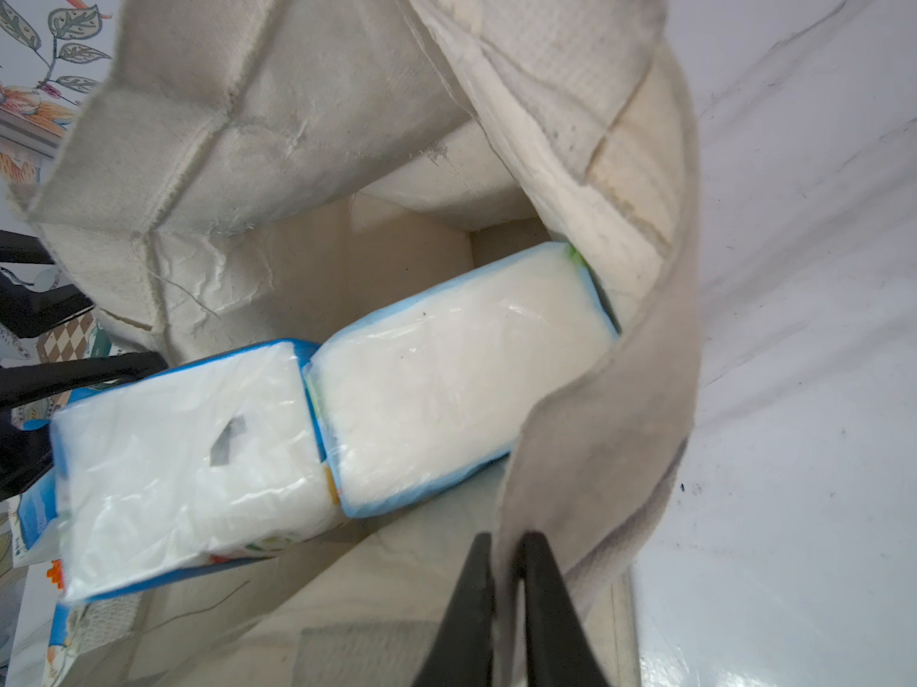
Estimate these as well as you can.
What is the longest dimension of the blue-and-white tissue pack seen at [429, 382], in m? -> 0.093 m
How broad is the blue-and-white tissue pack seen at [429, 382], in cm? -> 5.4 cm
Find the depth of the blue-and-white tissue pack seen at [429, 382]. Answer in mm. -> 121 mm
